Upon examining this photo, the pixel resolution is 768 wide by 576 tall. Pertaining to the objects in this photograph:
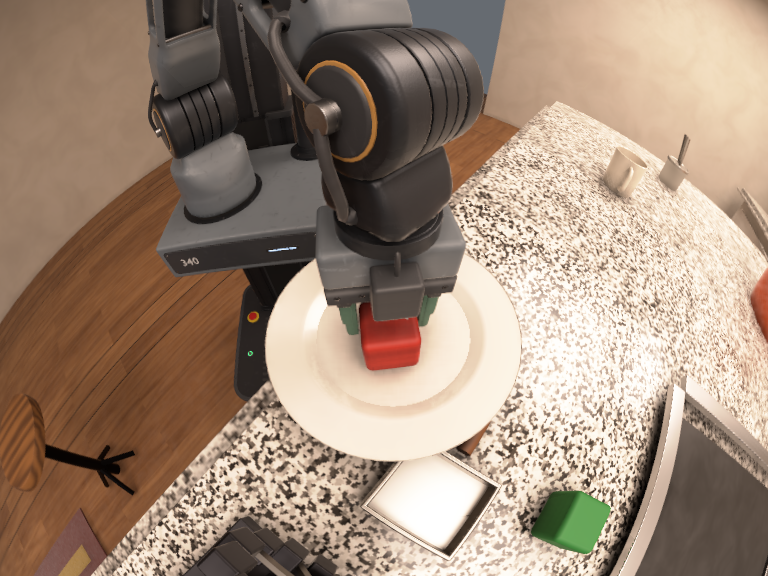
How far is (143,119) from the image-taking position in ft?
5.976

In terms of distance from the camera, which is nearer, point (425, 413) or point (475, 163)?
point (425, 413)

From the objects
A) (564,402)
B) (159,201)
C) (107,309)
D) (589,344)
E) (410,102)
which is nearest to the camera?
(410,102)

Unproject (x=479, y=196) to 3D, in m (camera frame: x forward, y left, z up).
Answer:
(0.453, -0.156, 0.150)

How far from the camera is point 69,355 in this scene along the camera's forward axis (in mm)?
1081

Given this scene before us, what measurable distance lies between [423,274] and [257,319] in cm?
100.2

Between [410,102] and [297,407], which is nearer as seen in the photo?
[410,102]

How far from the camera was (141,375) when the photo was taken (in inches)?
43.44

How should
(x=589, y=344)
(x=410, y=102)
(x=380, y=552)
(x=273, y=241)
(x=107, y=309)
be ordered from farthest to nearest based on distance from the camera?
(x=107, y=309)
(x=273, y=241)
(x=589, y=344)
(x=380, y=552)
(x=410, y=102)

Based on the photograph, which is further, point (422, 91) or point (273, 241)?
point (273, 241)

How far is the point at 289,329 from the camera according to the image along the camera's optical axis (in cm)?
29.1

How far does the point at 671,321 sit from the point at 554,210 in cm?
28.8

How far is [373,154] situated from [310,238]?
34.5 cm

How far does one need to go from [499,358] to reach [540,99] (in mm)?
3397

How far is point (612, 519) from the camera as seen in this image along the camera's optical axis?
177mm

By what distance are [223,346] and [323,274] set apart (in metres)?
1.311

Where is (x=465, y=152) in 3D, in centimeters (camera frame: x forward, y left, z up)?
(232.8, -70.9, 117.8)

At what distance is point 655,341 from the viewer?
0.990ft

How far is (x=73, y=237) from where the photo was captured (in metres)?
1.686

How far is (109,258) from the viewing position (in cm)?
153.8

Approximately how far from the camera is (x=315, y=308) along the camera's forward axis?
0.313 m

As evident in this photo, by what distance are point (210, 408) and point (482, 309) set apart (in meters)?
1.257

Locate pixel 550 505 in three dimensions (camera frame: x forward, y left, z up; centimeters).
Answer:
(18.9, -15.2, -19.8)
